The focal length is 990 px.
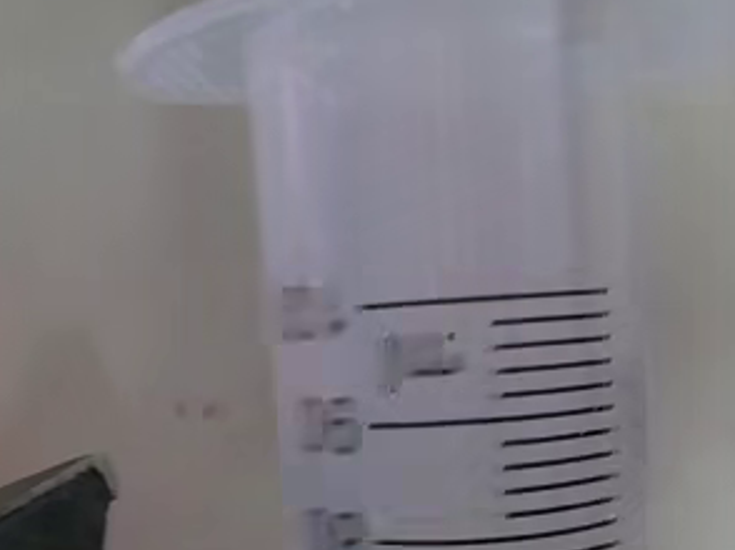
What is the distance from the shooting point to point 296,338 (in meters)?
0.08

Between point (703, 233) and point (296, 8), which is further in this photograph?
point (703, 233)

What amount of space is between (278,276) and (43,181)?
48mm

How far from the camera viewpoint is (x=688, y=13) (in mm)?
92

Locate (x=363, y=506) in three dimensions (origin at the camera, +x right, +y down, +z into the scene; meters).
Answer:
(0.000, 0.019, 0.080)

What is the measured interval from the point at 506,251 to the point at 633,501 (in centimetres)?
2.3

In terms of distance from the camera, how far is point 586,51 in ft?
0.28

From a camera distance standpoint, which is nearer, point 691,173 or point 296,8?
point 296,8

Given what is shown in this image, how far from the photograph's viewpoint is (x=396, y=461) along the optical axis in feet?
0.26

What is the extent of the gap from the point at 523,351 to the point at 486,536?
1.5 centimetres

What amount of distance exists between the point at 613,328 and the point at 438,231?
0.65 inches

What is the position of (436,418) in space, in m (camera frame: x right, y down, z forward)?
(0.006, 0.012, 0.079)

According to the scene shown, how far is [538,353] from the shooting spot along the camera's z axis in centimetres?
7.9

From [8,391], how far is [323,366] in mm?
55

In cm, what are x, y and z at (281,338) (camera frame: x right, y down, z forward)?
(-0.7, 0.6, 8.3)

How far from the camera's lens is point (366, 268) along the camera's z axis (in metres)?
0.08

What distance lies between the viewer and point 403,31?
81 millimetres

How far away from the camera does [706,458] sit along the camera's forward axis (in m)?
0.10

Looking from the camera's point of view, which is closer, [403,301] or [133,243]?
[403,301]

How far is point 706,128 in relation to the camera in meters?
0.11

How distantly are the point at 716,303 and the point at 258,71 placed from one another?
54 mm
